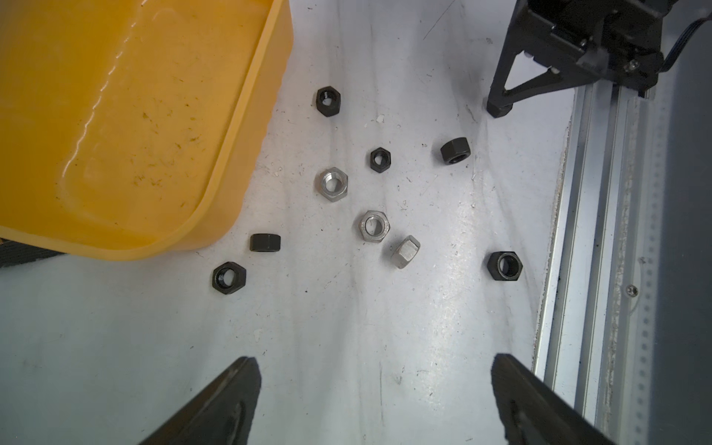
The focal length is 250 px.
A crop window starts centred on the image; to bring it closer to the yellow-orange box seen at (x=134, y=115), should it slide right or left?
left
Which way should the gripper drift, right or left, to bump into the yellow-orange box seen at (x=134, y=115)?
left
